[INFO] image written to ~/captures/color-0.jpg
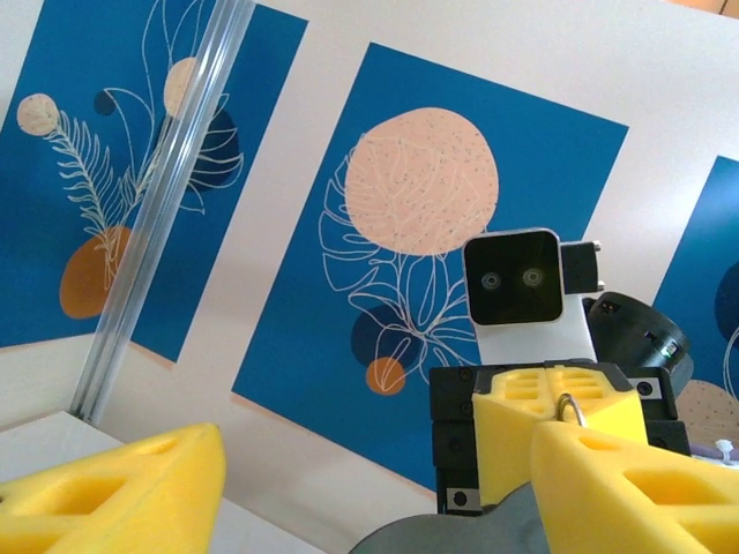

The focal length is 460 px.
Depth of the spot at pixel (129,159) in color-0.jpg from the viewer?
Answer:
About 690mm.
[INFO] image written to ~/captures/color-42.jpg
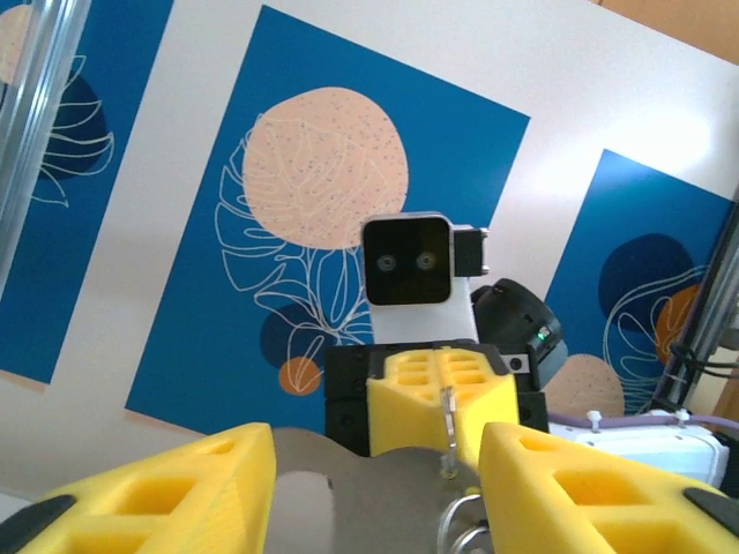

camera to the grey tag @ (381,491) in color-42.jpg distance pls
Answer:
About 130mm.
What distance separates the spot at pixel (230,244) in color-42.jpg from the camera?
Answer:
About 656mm.
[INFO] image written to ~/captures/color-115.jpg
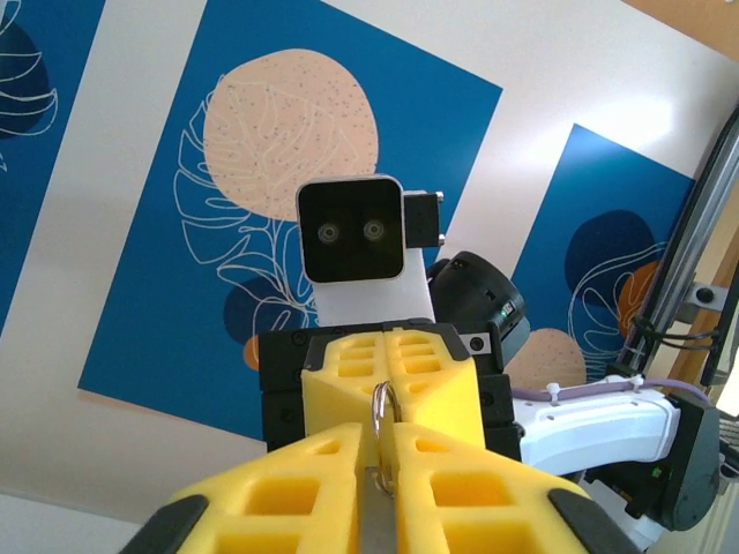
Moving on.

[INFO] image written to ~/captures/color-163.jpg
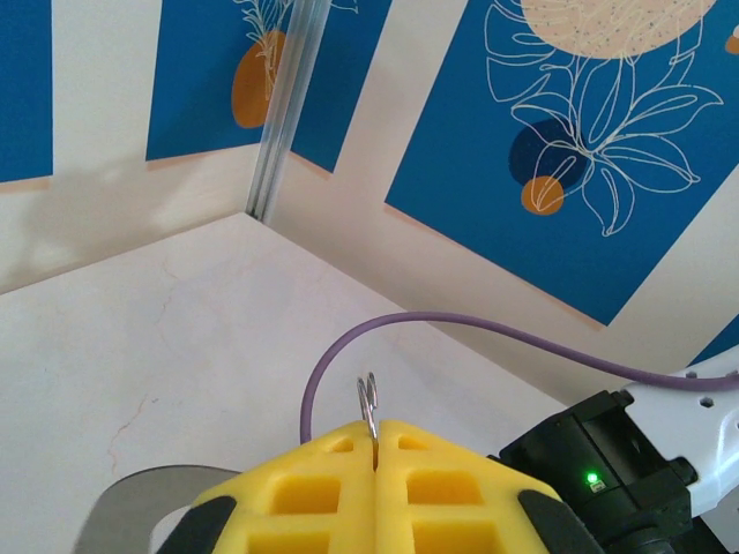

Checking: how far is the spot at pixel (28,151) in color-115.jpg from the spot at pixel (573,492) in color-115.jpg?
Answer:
About 720mm.
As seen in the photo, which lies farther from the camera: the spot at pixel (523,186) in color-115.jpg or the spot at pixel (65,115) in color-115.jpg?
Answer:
The spot at pixel (523,186) in color-115.jpg.
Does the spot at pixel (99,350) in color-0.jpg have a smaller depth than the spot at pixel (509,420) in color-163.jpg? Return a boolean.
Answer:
False
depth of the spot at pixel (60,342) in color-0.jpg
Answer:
About 699mm.
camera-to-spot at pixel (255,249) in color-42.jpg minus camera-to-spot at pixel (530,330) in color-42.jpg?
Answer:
About 377mm.
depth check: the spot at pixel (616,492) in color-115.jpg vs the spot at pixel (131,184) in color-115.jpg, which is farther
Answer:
The spot at pixel (131,184) in color-115.jpg.
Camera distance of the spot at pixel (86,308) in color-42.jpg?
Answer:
About 651mm.
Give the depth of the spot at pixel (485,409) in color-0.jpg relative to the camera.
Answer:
About 145mm.
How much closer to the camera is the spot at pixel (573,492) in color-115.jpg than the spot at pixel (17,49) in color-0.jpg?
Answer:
420mm.
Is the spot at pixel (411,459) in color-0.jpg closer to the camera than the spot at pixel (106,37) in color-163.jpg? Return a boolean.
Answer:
False
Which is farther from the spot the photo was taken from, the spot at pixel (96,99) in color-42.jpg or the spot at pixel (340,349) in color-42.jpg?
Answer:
The spot at pixel (96,99) in color-42.jpg.
